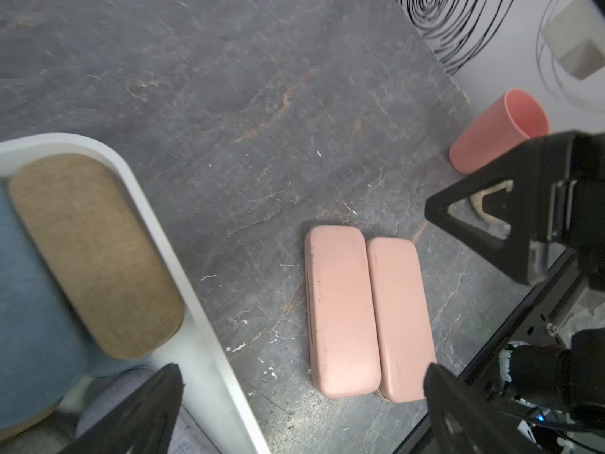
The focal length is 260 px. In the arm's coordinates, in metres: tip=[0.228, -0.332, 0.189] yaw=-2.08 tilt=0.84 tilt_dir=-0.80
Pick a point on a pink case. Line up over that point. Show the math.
Pink case: at (341, 315)
Spot straight below the gripper: (250, 340)
Gap right in the image ≈ 0.086 m
Gap up in the image ≈ 0.022 m
Image right, in the arm's axes = (cos(yaw), sin(yaw)) = (cos(-2.08), sin(-2.08)) = (-0.487, -0.873)
Image up, in the arm's axes = (-sin(yaw), cos(yaw)) = (0.873, -0.487)
Move = gap right × image right + gap up × image up = 0.086 × (-0.487, -0.873) + 0.022 × (0.873, -0.487) = (-0.023, -0.086) m
Goal = tip + move = (0.228, -0.332) + (-0.023, -0.086) = (0.205, -0.418) m
Distance to move = √((-0.023)² + (-0.086)²) = 0.089 m
Lined up already (within 0.02 m)? 0.089 ≥ 0.02, so no
